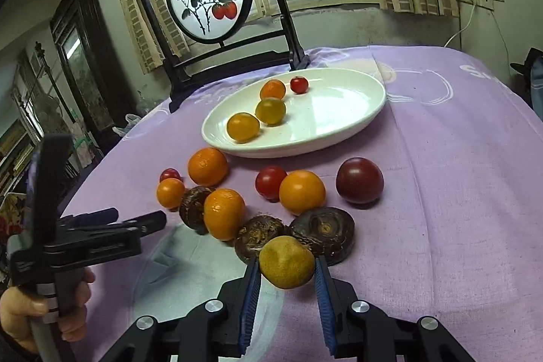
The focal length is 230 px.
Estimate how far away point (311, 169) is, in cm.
23.2
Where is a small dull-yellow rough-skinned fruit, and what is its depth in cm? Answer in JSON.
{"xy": [287, 266], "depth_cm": 10.7}
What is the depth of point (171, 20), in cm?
80.9
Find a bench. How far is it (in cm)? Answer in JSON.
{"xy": [457, 249], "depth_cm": 13.5}
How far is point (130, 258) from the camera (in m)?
0.214
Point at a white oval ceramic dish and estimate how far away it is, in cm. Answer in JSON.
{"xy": [362, 98], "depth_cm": 29.5}
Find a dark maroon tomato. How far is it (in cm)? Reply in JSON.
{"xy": [359, 181], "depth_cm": 16.9}
